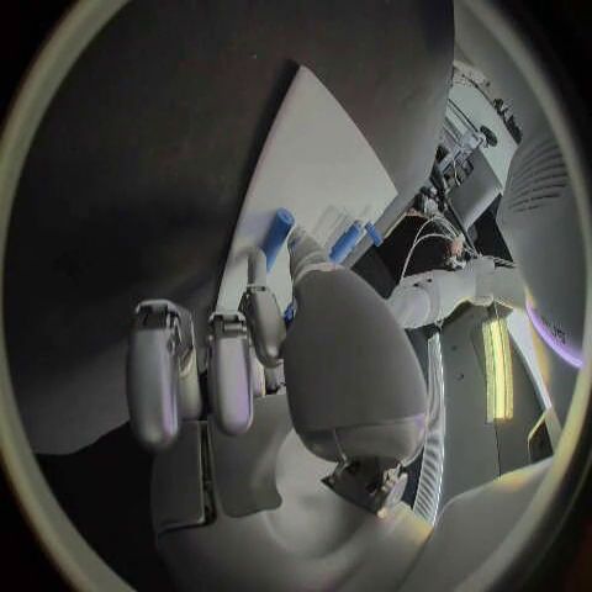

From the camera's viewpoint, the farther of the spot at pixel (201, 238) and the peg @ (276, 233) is the peg @ (276, 233).
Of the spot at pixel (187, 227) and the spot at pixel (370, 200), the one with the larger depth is the spot at pixel (370, 200).
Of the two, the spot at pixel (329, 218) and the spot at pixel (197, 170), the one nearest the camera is the spot at pixel (197, 170).
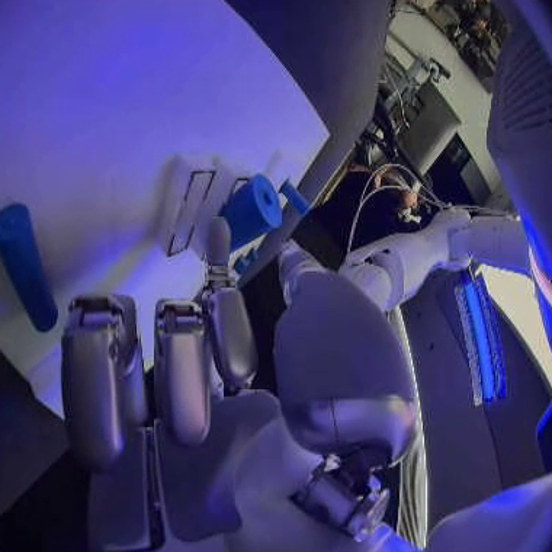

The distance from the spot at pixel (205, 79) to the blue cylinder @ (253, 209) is 7 cm.
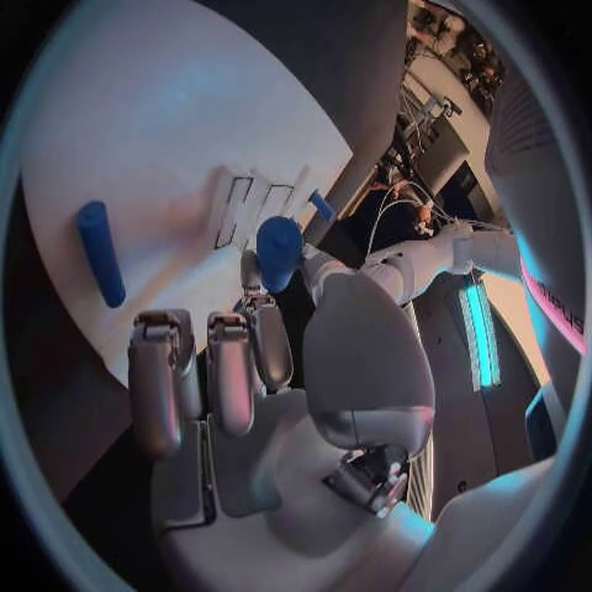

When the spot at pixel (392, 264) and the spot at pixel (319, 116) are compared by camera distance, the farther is the spot at pixel (392, 264).
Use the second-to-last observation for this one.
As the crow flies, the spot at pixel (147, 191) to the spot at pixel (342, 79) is 24 cm.
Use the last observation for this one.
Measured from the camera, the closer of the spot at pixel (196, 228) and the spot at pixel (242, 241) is the spot at pixel (196, 228).
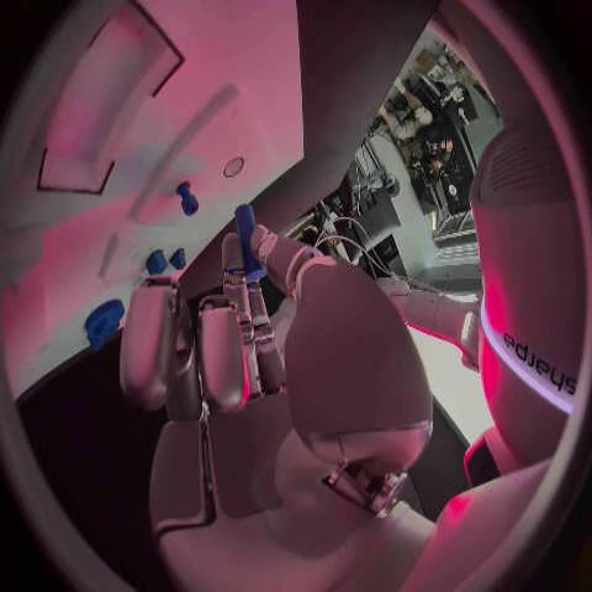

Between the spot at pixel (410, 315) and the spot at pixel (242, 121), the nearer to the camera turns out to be the spot at pixel (242, 121).
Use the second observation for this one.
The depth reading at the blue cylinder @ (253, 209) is 12 cm.
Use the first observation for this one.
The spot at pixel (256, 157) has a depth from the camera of 8 cm.
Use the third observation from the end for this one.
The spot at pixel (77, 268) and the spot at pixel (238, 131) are 12 cm apart.
